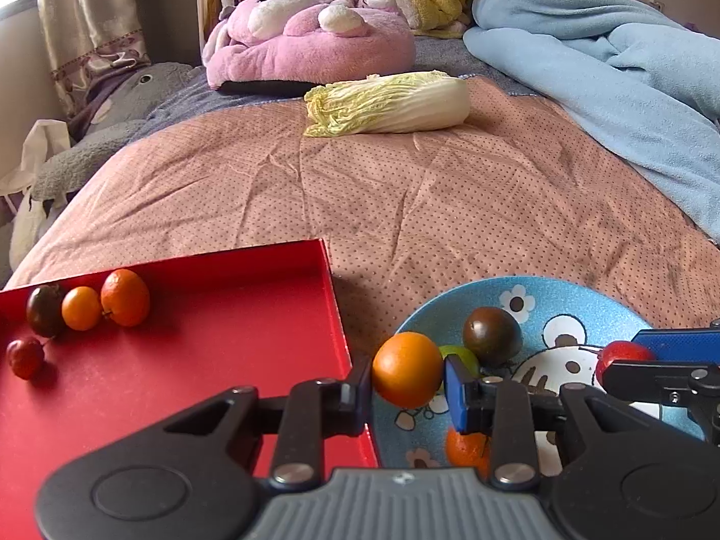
The round orange fruit width in inches?
Approx. 1.1 inches
how far away is the round orange fruit from the camera in this shot
I need it in inches.
Approx. 5.5 inches
